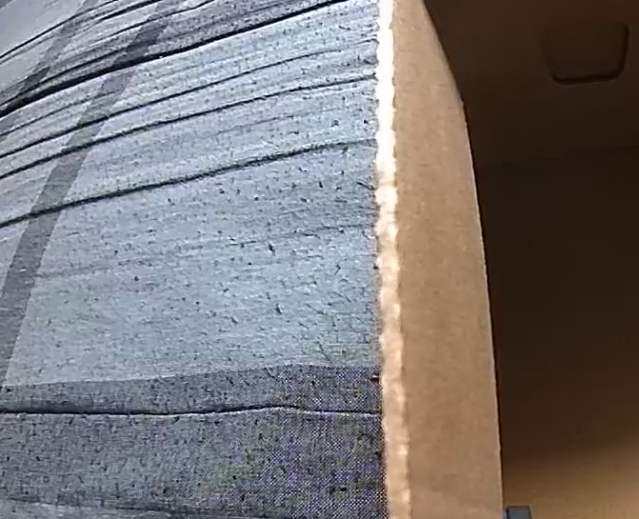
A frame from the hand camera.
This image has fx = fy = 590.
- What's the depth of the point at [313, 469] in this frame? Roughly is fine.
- Its depth is about 18 cm.
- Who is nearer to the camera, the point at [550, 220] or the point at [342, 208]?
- That's the point at [550, 220].
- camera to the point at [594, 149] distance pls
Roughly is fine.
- It's roughly 21 cm from the lens.
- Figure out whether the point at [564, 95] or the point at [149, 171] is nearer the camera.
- It looks like the point at [564, 95] is nearer.
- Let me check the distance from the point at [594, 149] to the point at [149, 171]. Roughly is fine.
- About 22 cm, straight-line.
